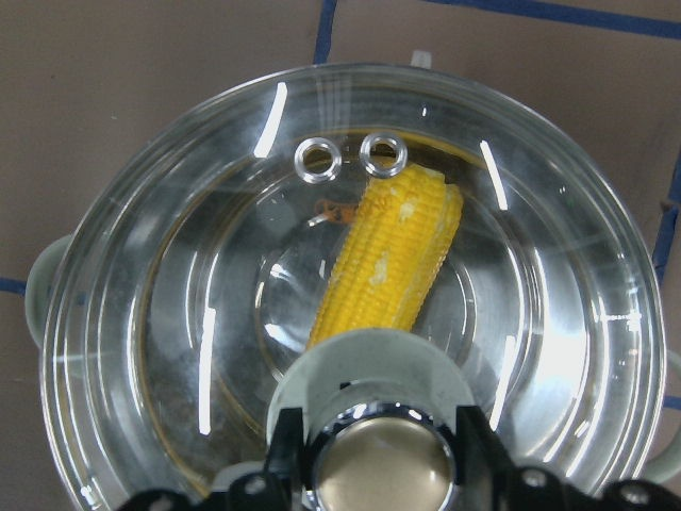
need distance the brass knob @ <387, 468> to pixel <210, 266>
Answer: ~151 millimetres
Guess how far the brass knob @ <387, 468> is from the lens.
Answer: ~138 millimetres
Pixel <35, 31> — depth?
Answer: ~329 millimetres
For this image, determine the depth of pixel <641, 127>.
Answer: ~312 millimetres
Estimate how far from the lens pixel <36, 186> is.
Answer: ~346 millimetres
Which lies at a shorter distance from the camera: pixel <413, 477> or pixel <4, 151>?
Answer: pixel <413, 477>
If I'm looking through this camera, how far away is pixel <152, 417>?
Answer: ~229 millimetres
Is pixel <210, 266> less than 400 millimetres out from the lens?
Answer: yes
